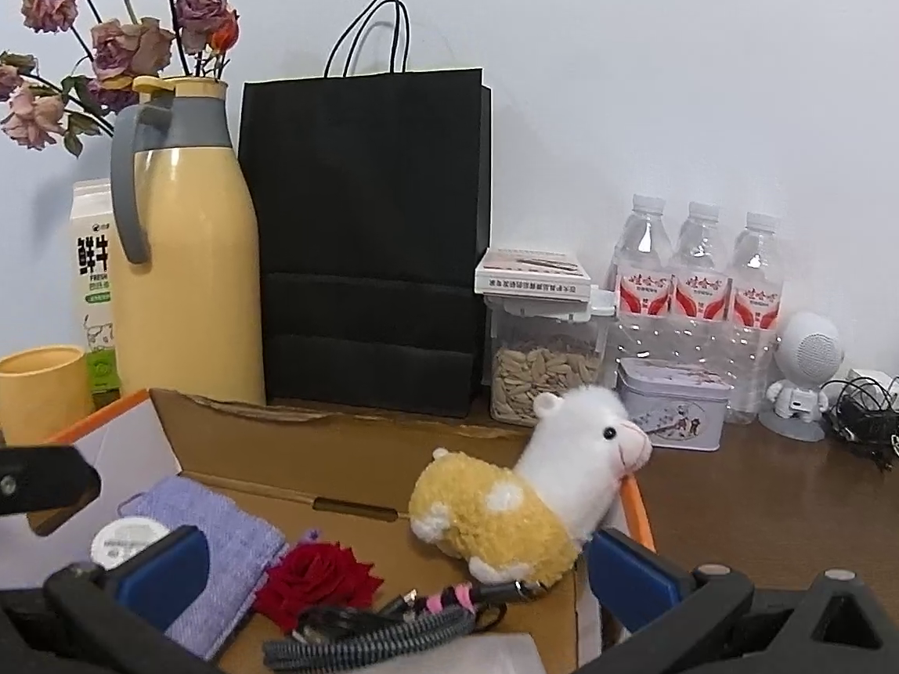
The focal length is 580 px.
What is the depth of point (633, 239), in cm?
55.8
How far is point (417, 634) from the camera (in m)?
0.202
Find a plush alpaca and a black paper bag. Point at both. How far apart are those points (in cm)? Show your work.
Plush alpaca: pixel (523, 520), depth ≈ 27.6 cm
Black paper bag: pixel (366, 174), depth ≈ 52.1 cm
Gap across the image ≈ 28.4 cm
Depth gap = 52.1 − 27.6 = 24.5 cm
Distance = √(gap across the image² + depth gap²) = √(28.4² + 24.5²) = 37.5 cm
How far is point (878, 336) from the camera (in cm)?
52.2
